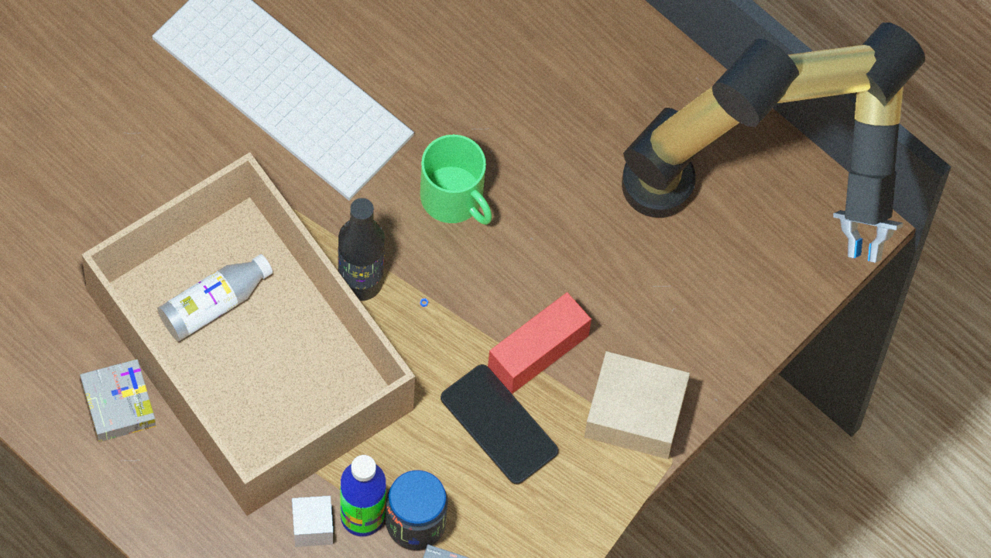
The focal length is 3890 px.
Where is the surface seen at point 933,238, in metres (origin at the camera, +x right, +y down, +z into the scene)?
(0.680, -0.063, 6.035)

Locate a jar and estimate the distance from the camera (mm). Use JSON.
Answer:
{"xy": [416, 510], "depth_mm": 4910}

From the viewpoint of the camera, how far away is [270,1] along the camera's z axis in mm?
5296

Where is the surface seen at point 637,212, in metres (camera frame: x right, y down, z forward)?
(0.190, -0.088, 5.194)

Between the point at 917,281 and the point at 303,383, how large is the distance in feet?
4.272

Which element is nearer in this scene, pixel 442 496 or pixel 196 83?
pixel 442 496

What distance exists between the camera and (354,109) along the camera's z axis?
5.219 meters

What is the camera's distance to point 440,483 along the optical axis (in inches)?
193.90

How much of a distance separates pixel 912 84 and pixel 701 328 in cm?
114.1

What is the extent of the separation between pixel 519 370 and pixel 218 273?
41.5 centimetres

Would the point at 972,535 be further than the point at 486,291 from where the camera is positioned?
Yes

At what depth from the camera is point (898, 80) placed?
4827 mm

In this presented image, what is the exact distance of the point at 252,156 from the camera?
5.072 m

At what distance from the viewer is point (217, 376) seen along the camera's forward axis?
5.074 metres

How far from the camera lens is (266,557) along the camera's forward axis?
4983mm

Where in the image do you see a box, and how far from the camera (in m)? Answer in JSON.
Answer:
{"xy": [636, 404], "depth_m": 5.021}

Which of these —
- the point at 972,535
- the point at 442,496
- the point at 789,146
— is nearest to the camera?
the point at 442,496

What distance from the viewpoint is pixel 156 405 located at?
5059 mm

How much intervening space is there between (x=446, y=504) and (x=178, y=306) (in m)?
0.447
